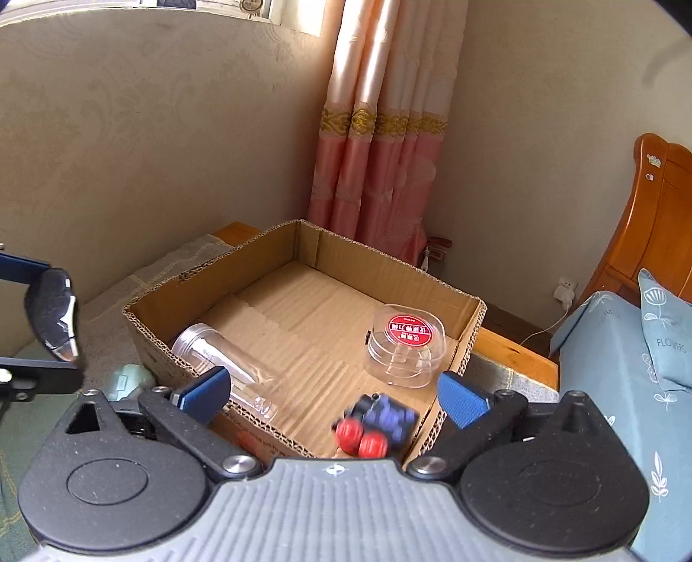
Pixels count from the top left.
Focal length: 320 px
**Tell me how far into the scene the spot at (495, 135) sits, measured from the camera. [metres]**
About 0.949 m.

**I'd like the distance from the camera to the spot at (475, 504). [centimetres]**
About 4.2 cm.

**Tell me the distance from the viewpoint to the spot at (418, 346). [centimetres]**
About 28.0 cm.

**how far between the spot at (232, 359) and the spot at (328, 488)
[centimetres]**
About 19.5 cm.

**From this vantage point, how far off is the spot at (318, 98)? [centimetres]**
About 59.7 cm.

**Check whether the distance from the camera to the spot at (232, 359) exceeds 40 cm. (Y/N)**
N.

